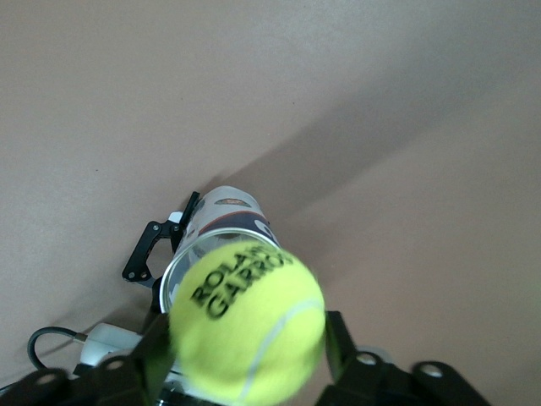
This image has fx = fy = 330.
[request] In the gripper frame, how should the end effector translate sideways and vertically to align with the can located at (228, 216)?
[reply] 2.1cm to the left, 4.2cm up.
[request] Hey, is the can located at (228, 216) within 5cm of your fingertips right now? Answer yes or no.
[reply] No.
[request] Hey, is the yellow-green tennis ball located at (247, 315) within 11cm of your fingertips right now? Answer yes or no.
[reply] Yes.
